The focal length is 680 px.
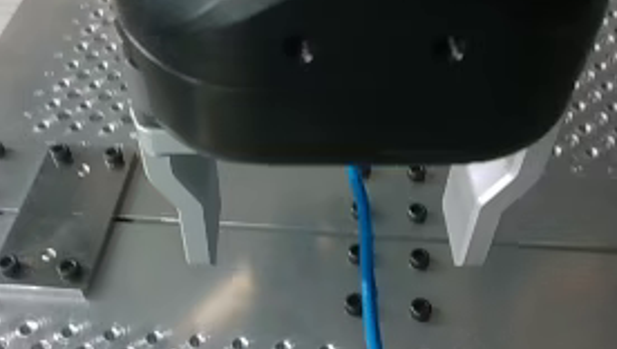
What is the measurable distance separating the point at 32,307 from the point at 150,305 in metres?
0.057

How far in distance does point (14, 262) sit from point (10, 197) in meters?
0.056

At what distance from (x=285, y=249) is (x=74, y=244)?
0.106 metres

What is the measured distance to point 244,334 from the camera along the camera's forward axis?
30.8 centimetres

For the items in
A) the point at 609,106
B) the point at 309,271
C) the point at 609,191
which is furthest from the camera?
the point at 609,106

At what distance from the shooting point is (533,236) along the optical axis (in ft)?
1.144

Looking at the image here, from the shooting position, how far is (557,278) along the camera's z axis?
1.083 ft

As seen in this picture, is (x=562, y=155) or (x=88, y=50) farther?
(x=88, y=50)

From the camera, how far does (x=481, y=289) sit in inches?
12.83

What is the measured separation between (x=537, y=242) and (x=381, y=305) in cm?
8.9

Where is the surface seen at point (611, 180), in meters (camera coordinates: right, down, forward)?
(0.164, 0.003, 0.376)

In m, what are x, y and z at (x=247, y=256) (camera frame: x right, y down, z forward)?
(-0.031, 0.041, 0.339)

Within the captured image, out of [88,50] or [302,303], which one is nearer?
[302,303]

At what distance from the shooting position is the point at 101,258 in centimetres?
33.9

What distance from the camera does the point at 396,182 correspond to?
1.230 ft

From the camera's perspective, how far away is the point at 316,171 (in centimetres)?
38.1

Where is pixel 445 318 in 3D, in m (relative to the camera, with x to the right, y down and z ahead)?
(0.064, 0.067, 0.314)

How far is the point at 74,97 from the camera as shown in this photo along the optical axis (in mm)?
431

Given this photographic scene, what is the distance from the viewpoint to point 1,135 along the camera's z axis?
403 millimetres

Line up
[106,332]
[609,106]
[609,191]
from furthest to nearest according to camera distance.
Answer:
[609,106]
[609,191]
[106,332]

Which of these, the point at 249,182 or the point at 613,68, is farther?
the point at 613,68

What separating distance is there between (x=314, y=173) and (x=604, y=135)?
0.170m
